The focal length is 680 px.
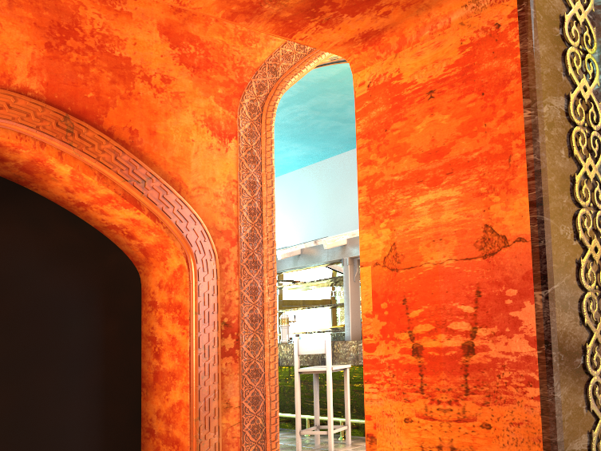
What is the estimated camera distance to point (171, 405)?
5226 mm

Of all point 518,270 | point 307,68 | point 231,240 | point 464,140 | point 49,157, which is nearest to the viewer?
point 518,270

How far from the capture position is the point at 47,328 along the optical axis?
5.41 meters

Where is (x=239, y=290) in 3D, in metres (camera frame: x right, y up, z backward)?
(-0.43, -0.49, -5.35)

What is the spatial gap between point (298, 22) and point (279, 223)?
10406 millimetres

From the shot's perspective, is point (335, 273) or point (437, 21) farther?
point (335, 273)

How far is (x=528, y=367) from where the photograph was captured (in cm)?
245

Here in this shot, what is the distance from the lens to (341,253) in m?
9.27

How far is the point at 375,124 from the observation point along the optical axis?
11.0 ft

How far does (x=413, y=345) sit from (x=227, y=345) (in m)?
2.49

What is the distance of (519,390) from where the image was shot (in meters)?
2.48

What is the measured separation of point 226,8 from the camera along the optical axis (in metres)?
3.04

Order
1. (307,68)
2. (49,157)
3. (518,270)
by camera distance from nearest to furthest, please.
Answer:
1. (518,270)
2. (49,157)
3. (307,68)

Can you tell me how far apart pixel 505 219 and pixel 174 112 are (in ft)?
10.7

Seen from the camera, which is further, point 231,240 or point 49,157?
point 231,240

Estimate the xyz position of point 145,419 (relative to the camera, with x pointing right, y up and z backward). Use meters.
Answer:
(-1.13, -1.50, -5.58)

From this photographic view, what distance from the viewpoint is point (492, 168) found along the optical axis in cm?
269

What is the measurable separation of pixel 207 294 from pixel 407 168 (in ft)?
8.09

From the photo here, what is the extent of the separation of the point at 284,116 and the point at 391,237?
7.06m

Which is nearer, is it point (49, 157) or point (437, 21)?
point (437, 21)

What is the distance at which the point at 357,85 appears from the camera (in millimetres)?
3480

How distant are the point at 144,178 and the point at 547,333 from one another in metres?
3.37

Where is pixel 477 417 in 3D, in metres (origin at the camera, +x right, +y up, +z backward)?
(0.72, -0.78, -2.65)
